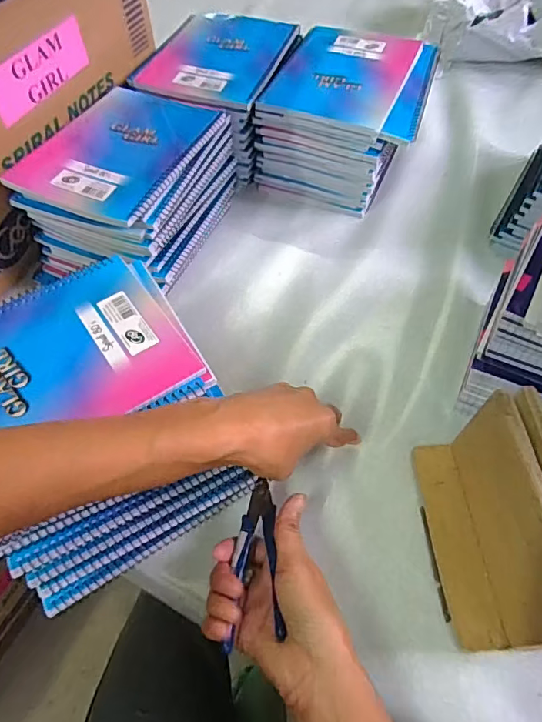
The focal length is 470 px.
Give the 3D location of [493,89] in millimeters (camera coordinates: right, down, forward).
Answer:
(361, -440, 756)

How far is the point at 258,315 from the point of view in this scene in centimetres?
53.0

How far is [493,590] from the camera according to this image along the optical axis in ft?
1.16

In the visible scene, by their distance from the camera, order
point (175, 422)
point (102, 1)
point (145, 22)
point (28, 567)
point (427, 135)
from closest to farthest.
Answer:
point (175, 422) < point (28, 567) < point (102, 1) < point (145, 22) < point (427, 135)

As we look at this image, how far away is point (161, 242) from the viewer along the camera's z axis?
18.61 inches

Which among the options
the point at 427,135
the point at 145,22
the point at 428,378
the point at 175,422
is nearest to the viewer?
the point at 175,422

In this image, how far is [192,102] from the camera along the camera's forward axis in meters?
0.55

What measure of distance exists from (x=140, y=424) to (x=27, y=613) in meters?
1.10

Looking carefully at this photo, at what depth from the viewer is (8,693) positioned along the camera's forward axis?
102.2 centimetres

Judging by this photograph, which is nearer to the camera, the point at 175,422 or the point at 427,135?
the point at 175,422

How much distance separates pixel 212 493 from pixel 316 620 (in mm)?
133

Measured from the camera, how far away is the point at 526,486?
305mm

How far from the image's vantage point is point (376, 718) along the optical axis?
10.87 inches

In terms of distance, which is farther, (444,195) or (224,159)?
(444,195)

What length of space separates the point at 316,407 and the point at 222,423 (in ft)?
0.27

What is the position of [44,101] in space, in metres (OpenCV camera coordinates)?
(-0.241, -0.276, 0.497)

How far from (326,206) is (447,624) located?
48.6 centimetres

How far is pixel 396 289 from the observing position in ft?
1.74

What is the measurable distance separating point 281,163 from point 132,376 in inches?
15.30

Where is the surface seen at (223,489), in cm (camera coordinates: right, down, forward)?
(-4.0, 10.8, 39.2)

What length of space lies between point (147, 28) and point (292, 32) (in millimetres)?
191

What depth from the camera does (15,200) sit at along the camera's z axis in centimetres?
47.4

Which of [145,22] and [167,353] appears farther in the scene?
[145,22]
